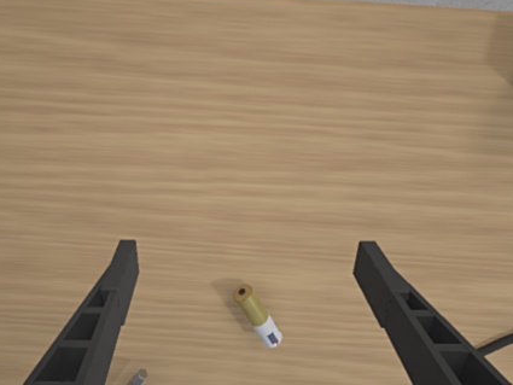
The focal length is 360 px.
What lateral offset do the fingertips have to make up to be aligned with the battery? Right by 20 millimetres.
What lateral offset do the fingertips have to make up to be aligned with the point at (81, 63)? Left by 78 millimetres.
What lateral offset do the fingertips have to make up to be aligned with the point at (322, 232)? Right by 59 millimetres.
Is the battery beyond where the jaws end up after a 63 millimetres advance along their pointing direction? Yep.
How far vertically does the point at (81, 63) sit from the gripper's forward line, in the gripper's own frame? Up by 46 millimetres.
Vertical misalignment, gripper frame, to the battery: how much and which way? Down by 116 millimetres.
